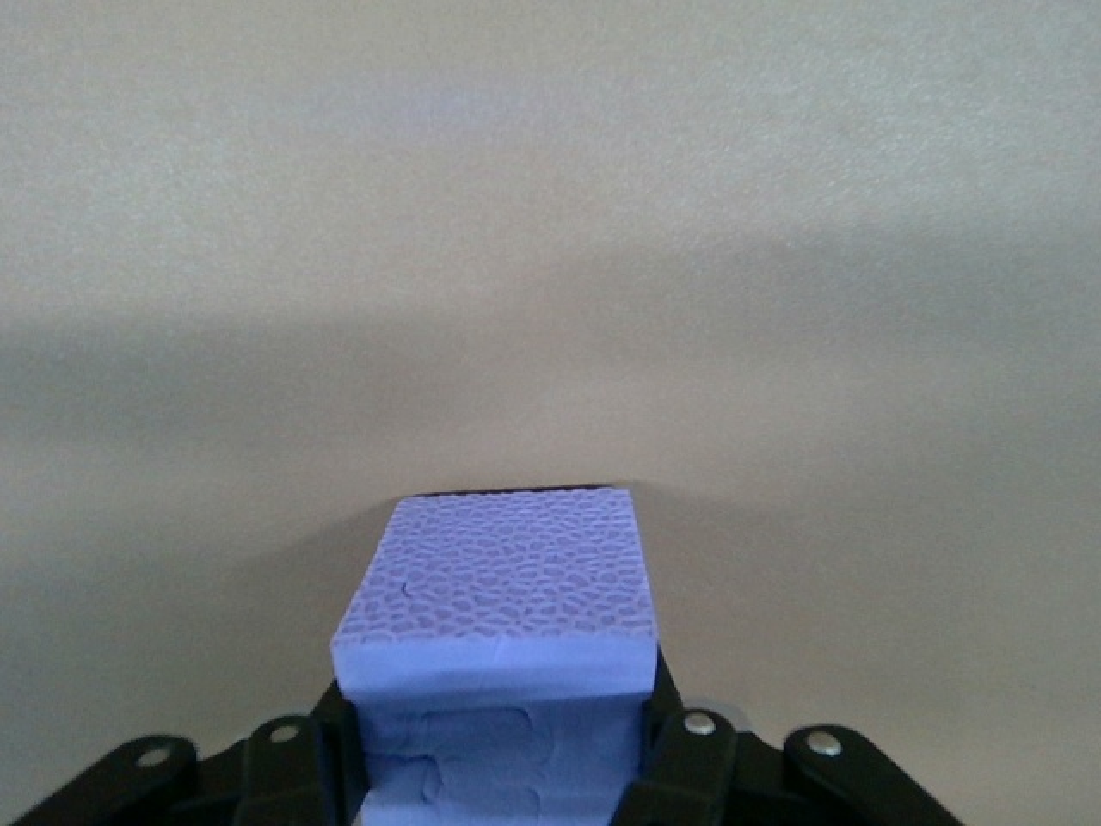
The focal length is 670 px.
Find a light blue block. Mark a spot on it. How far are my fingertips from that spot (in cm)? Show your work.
Where the fingertips would meet: pixel (510, 658), depth ≈ 16.4 cm
Light blue block: pixel (494, 644), depth ≈ 11.7 cm
Forward = object depth - fingertip depth = 11.7 - 16.4 = -4.7 cm
Right of the fingertips ≈ 0.0 cm
Down from the fingertips ≈ -2.0 cm
Distance = √(forward² + right² + down²) = √((-4.7)² + 0.0² + (-2.0)²) = 5.1 cm
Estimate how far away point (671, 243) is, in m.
0.163
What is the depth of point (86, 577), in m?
0.179
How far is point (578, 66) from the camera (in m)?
0.153
